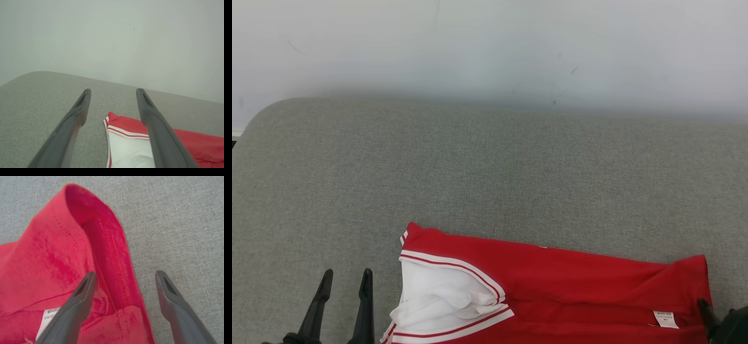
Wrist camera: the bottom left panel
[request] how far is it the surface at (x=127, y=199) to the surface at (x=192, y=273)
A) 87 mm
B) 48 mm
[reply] A
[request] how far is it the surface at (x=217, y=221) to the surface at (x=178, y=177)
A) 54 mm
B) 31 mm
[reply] A
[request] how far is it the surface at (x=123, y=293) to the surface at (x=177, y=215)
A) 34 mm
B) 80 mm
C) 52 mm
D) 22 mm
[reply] B
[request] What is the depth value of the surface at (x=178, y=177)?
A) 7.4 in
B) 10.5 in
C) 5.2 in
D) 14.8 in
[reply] C
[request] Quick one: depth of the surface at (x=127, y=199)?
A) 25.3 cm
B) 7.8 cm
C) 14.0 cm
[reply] C
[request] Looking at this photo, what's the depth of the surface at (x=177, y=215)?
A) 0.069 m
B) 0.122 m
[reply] B
